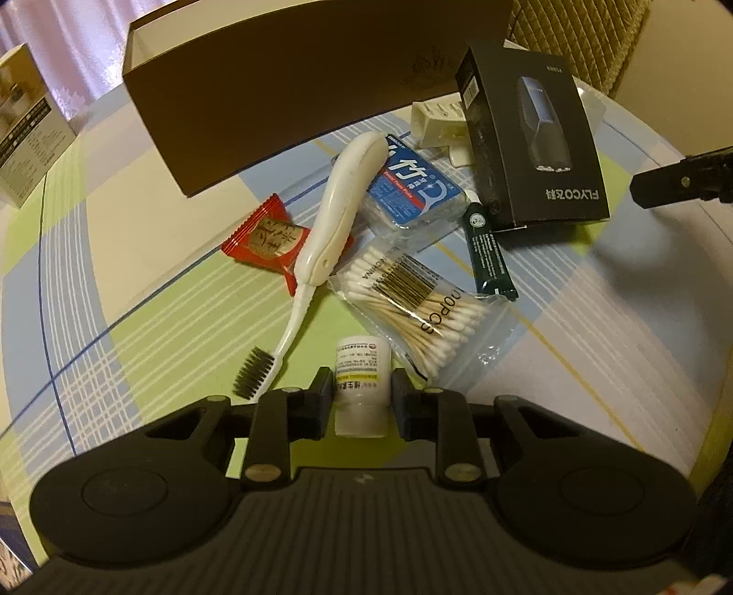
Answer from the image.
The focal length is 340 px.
How far does the small white pill bottle @ (361,366) lie from the point of view of this shot? Answer: 14.7cm.
What's the depth of the spot at (107,212) in this frame? Answer: 24.2cm.
From this vantage point, how far off is the red candy packet @ (265,238)? Answer: 19.4cm.
Is the gap between the camera and the dark green tube @ (488,252) smaller than 30cm? Answer: Yes.
Depth estimate for the white toothbrush @ (339,201), please. Answer: 18.4cm.
From where this photo was taken, how far away is the spot at (614,152)? Answer: 26.6cm.
How far into the scene is the blue floss box @ (412,187), counting from the camera? Answer: 20.1cm.
Not the pixel distance, the real one: how far is the white toothbrush @ (339,201) from the dark green tube @ (488,252)? Answer: 9.5cm.
